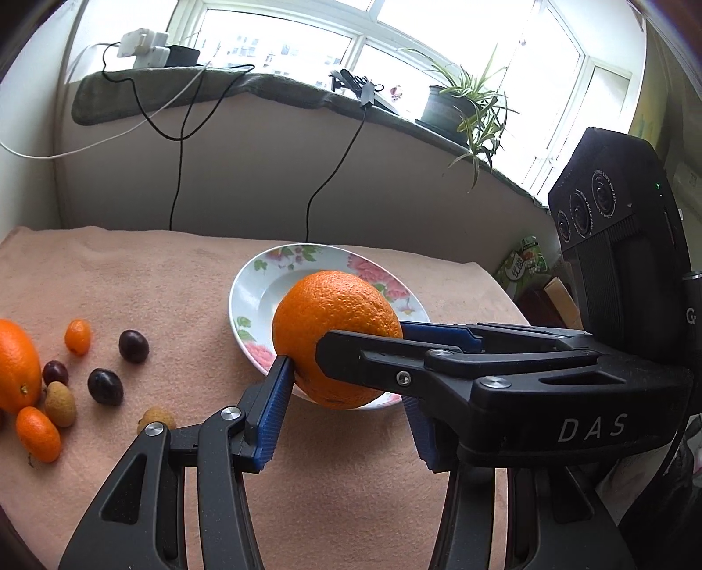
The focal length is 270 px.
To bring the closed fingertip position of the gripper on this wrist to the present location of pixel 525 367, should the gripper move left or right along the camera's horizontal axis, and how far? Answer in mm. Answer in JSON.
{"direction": "right", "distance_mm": 52}

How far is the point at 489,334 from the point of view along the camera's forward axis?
0.424ft

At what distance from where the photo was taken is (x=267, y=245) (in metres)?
0.31

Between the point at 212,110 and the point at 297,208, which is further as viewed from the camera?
the point at 297,208

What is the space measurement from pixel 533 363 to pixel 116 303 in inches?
10.87

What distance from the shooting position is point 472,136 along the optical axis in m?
0.36

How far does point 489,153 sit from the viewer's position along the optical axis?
1.161 feet

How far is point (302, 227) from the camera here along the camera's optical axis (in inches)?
18.60

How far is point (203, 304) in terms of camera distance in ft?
0.69

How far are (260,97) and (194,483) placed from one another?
435 mm

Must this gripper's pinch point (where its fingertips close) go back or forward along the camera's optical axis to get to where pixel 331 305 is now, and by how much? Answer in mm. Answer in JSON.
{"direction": "back", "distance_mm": 24}

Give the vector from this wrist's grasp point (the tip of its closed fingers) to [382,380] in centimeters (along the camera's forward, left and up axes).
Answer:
(-5.1, -1.2, 0.7)

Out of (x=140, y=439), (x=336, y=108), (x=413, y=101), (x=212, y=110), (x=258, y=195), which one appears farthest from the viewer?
(x=413, y=101)

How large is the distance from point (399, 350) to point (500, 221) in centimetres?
73.9

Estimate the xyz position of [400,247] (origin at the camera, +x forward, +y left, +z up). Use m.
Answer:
(0.593, -0.124, 0.100)

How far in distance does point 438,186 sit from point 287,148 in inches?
12.44

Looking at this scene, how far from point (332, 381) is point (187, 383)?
0.390 feet

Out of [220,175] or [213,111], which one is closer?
[213,111]

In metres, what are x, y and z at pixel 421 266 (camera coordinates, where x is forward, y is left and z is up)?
(0.400, -0.117, 0.038)

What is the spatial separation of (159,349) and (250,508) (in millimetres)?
131

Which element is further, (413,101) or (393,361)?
(413,101)

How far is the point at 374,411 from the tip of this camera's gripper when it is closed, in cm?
8.9

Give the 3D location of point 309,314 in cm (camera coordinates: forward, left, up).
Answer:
(10.7, 1.5, -0.9)

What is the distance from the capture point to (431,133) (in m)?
0.43

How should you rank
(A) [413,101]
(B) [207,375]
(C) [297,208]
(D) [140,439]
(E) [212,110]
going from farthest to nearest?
(A) [413,101], (C) [297,208], (E) [212,110], (B) [207,375], (D) [140,439]

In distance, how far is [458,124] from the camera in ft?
1.49

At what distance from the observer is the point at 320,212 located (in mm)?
463
